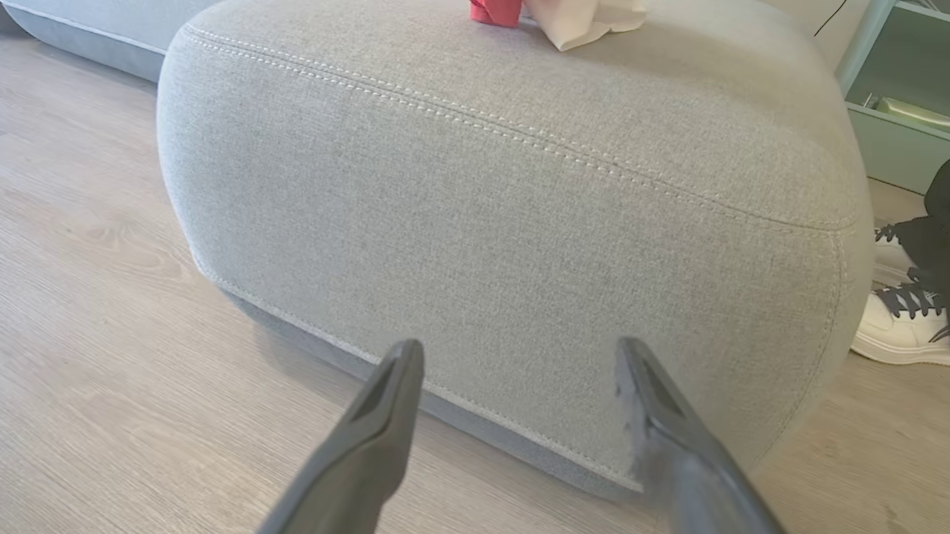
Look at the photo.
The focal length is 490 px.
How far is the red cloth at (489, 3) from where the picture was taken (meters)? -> About 0.331 m
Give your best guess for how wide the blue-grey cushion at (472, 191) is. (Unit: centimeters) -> About 33.3 cm
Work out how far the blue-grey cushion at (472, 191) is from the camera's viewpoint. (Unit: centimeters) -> About 30.2 cm
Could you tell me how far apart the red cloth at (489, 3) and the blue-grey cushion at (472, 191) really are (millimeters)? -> About 139 mm
